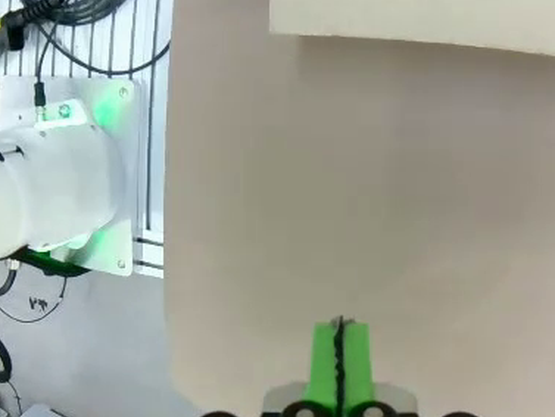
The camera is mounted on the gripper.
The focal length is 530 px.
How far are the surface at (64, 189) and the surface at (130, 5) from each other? 22.8 cm
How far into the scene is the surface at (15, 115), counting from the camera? 62.8 cm
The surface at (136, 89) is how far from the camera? 59.1 cm
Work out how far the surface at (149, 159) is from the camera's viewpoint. 61.0 cm
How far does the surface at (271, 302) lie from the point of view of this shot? 45.5 cm
